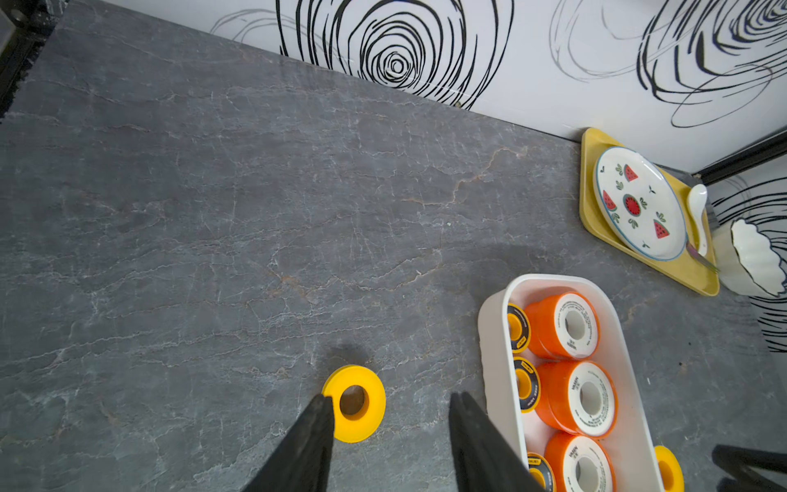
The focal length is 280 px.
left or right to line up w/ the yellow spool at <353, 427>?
left
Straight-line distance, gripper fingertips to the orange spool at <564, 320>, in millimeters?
~295 millimeters
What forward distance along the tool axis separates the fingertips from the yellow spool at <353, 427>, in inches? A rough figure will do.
~3 inches
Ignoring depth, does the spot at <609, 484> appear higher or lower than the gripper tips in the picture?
lower
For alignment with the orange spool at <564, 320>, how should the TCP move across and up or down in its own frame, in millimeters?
right 197 millimeters and down 121 millimeters
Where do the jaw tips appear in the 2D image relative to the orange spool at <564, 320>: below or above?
below
